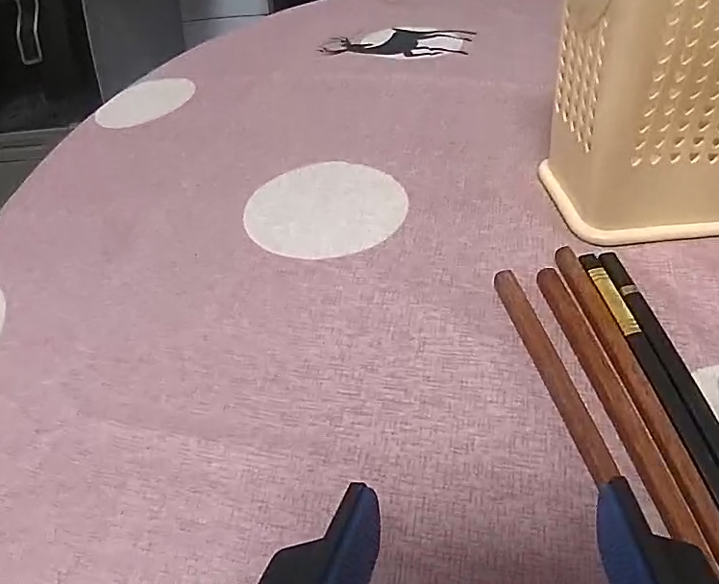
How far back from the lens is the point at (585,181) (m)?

Approximately 0.211 m.

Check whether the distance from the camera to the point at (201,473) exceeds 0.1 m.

Yep.

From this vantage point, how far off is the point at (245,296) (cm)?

Approximately 21.3 cm.

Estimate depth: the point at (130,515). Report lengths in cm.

Approximately 15.4 cm.

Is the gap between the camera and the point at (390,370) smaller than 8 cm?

Nope.

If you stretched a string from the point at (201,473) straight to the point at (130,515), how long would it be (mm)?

Approximately 26 mm.

